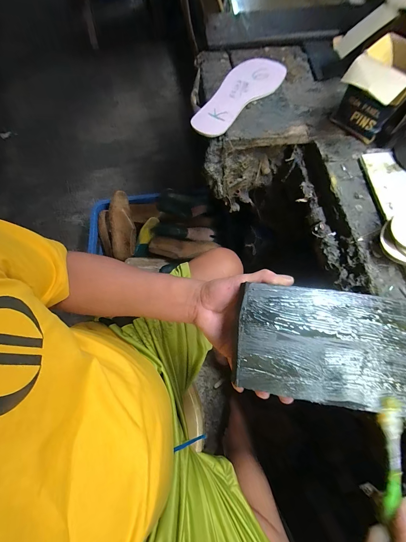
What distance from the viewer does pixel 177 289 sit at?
33.8 cm

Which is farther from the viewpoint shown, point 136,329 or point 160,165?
point 160,165

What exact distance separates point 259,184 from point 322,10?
0.355 metres

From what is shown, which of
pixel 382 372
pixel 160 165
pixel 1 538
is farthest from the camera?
pixel 160 165

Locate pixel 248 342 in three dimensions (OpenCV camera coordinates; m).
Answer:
(0.052, 0.081, 0.271)

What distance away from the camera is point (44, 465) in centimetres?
19.1

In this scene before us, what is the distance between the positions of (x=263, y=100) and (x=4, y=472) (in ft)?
1.854

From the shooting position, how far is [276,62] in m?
0.447

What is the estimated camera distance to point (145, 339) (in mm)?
454

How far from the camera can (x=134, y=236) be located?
832 mm

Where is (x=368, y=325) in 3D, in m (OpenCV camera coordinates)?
(0.186, 0.061, 0.268)

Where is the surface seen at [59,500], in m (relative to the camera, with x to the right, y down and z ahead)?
(-0.120, 0.192, 0.200)

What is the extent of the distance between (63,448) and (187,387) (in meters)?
0.332

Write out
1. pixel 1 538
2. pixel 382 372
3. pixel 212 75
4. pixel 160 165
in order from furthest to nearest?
pixel 160 165, pixel 212 75, pixel 382 372, pixel 1 538

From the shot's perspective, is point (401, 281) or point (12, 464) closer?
point (12, 464)

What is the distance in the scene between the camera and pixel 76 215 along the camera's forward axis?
118.3cm

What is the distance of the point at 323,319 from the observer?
0.273 metres

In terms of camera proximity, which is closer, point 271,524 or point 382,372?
point 382,372

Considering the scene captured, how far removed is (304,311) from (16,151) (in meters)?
1.831

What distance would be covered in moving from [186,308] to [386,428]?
23.4 cm

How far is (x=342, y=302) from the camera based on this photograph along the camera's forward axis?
0.276 meters

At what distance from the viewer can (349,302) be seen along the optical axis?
0.275 metres

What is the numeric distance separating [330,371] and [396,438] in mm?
72
